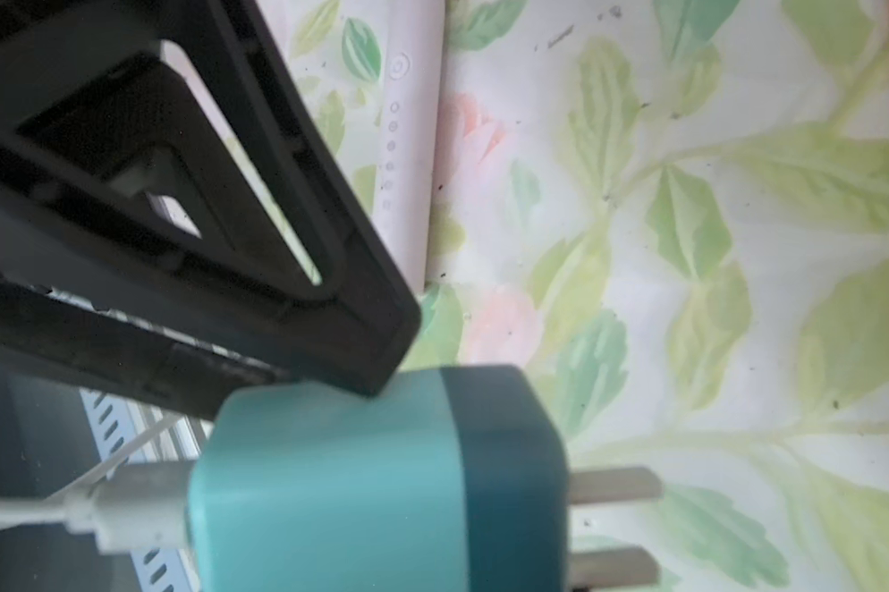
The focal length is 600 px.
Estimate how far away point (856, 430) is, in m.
0.173
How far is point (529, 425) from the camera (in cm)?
7.6
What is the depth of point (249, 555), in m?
0.073
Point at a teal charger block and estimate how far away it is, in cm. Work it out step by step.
Position in the image: (379, 516)
Edges: (201, 579), (567, 544)
Size in the image = sqrt((567 - 201)^2 + (579 - 544)^2) = 368 px
Actual size ≈ 4.5 cm
Distance from the camera = focal length * actual size / size in the image = 600 * 4.5 / 368 = 7.3 cm
